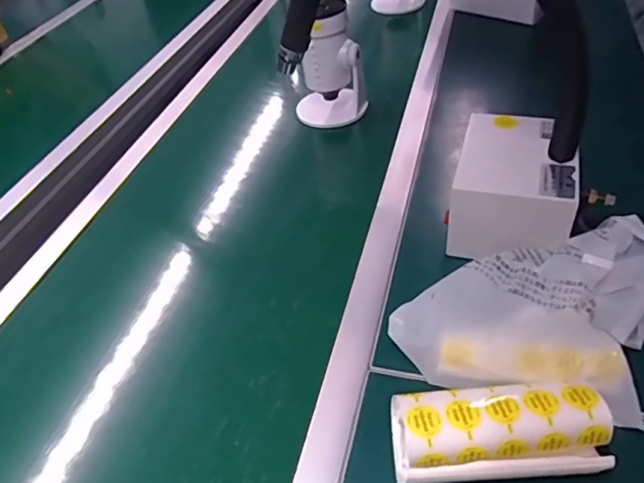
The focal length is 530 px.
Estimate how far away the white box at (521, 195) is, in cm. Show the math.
Endpoints: (485, 113), (485, 256)
Actual span ≈ 16.9 cm
Span in the image = 256 - 113 = 143 px
Depth = focal length · actual span / span in the image = 530 · 16.9 / 143 = 62.6 cm
